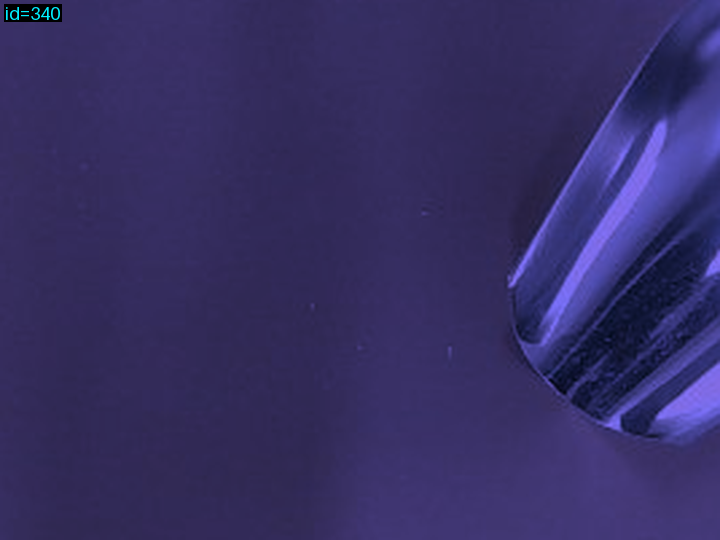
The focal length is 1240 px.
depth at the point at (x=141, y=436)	37.9 cm.
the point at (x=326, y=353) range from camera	37.6 cm.
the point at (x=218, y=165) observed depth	38.4 cm.
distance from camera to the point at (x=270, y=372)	37.7 cm.
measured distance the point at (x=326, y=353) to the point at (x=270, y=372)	1.8 cm.
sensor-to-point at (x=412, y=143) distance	38.0 cm.
